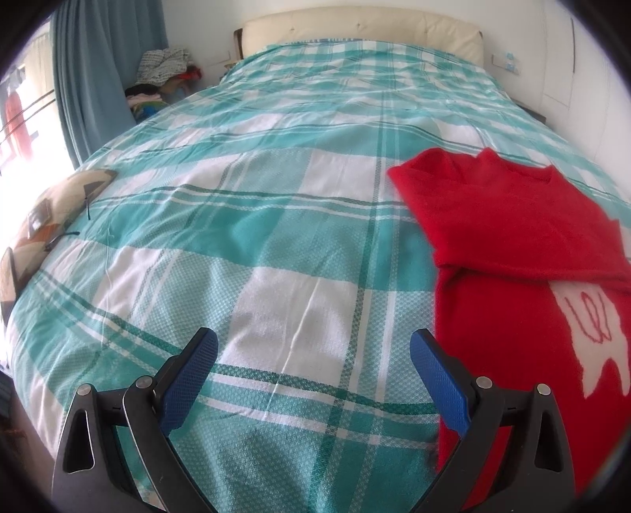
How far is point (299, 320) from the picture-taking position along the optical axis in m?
0.144

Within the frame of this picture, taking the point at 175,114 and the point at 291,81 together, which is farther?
the point at 291,81

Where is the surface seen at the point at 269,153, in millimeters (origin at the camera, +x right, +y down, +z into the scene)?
(-53, -133, 274)

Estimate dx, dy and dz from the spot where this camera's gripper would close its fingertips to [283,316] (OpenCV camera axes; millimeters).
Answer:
(-18, -2, 15)

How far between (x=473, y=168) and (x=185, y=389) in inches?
12.76

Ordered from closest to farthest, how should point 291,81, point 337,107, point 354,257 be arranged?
point 354,257
point 337,107
point 291,81

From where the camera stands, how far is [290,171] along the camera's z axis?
25.7 centimetres

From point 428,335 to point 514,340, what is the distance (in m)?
0.073

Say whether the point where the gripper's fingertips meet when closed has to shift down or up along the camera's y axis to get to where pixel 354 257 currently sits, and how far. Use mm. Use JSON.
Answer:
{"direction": "up", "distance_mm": 39}

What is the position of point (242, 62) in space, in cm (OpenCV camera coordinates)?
(-47.0, -132.8, 116.1)

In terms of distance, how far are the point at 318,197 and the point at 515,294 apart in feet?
0.630

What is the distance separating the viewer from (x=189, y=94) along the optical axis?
153.5 cm

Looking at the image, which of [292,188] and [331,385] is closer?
[331,385]

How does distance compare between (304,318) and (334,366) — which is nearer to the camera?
(334,366)

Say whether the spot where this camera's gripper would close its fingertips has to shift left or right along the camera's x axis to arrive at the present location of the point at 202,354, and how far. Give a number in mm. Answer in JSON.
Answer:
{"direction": "left", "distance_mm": 47}

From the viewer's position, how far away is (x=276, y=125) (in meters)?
0.355

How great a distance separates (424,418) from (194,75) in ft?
7.867

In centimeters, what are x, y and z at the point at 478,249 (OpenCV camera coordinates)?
(11.8, -1.0, 14.4)

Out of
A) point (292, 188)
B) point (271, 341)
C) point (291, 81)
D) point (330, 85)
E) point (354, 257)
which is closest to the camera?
point (271, 341)

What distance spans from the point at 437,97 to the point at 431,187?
0.594 metres

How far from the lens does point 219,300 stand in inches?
6.07

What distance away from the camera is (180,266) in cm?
17.5

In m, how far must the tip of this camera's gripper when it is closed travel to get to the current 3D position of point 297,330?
0.013

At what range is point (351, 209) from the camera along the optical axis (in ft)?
0.704

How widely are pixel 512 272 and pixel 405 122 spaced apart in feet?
0.923

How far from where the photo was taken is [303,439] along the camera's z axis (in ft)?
0.308

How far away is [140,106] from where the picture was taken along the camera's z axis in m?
1.196
